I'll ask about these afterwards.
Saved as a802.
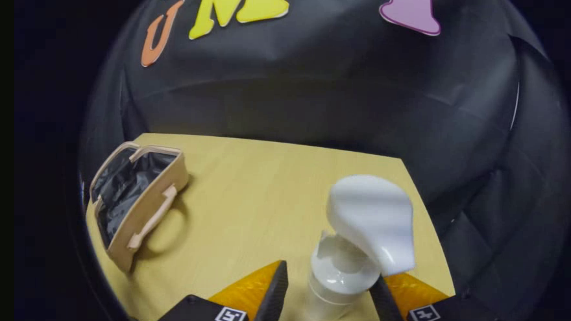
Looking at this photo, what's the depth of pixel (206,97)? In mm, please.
~624 millimetres
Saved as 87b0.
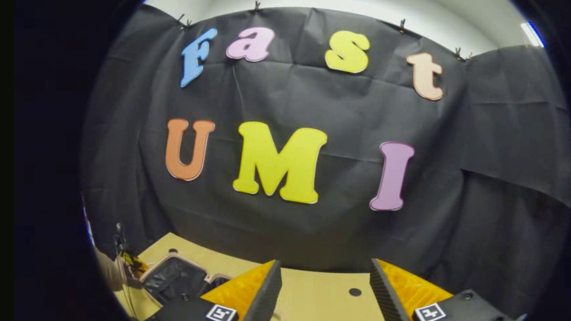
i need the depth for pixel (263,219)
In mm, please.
~863 millimetres
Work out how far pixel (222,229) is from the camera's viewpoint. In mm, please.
~914 millimetres
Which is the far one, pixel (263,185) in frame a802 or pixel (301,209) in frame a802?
Pixel (263,185) in frame a802
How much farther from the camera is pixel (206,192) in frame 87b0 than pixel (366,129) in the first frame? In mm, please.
333 millimetres
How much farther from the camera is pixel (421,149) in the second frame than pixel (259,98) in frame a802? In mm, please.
185 millimetres
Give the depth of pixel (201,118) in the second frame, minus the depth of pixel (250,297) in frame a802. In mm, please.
824 millimetres
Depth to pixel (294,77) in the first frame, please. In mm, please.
~549 millimetres
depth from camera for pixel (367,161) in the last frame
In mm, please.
~815 millimetres
